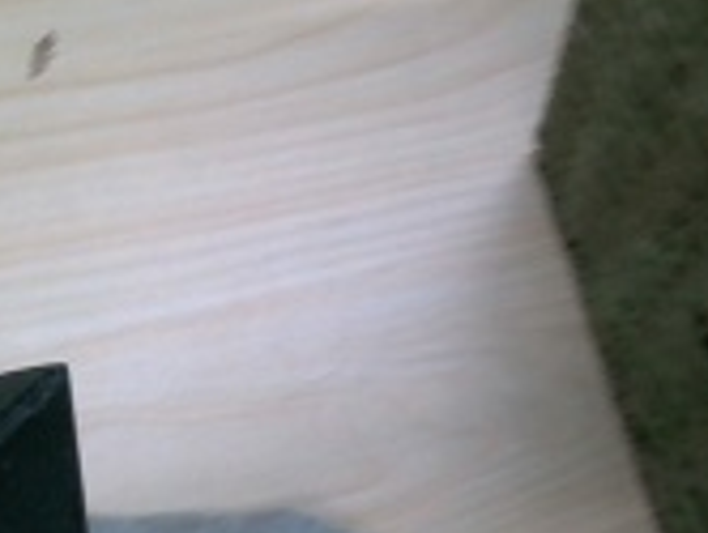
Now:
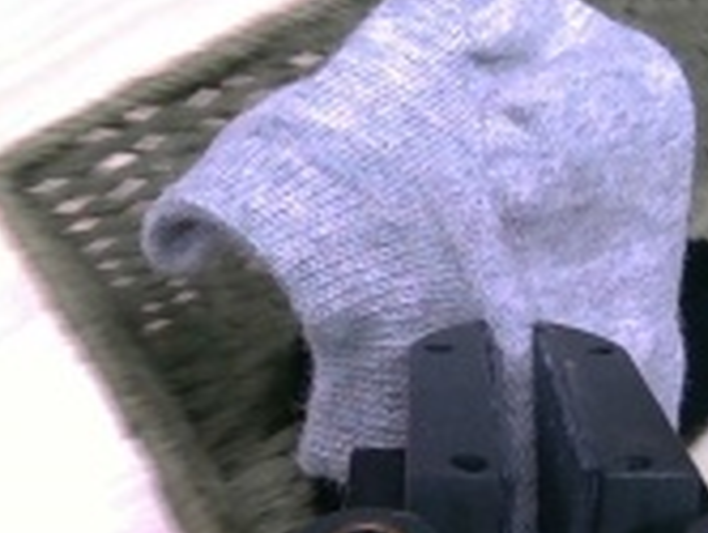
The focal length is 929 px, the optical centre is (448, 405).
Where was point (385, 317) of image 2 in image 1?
out of view
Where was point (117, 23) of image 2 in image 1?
out of view
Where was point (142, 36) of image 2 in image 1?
out of view
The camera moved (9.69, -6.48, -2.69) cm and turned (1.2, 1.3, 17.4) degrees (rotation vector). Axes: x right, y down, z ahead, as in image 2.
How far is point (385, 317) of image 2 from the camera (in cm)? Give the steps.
Same point in image 1: out of view, so can't triangulate
Estimated depth ≈ 10.8 cm
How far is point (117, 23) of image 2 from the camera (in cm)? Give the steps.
Same point in image 1: out of view, so can't triangulate
Estimated depth ≈ 35.2 cm
